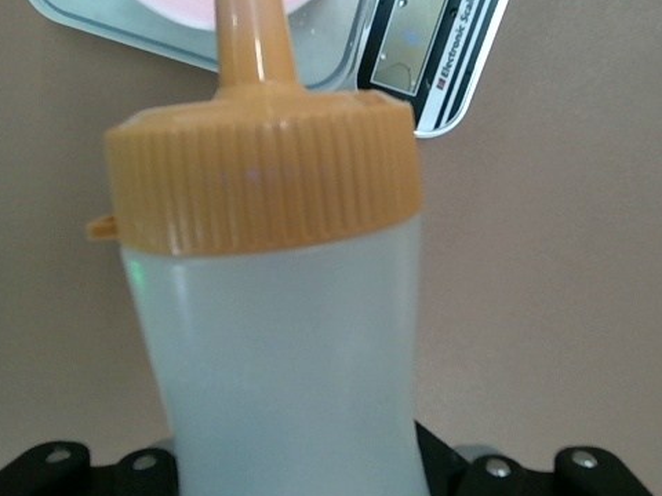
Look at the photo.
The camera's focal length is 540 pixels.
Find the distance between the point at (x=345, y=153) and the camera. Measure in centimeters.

7.4 cm

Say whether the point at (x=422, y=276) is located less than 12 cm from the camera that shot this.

no

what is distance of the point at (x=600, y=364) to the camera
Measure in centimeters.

29.5 cm

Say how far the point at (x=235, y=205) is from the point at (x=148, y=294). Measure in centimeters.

2.2 cm

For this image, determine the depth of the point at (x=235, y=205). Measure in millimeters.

73 mm

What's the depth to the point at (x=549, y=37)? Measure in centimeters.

23.5 cm

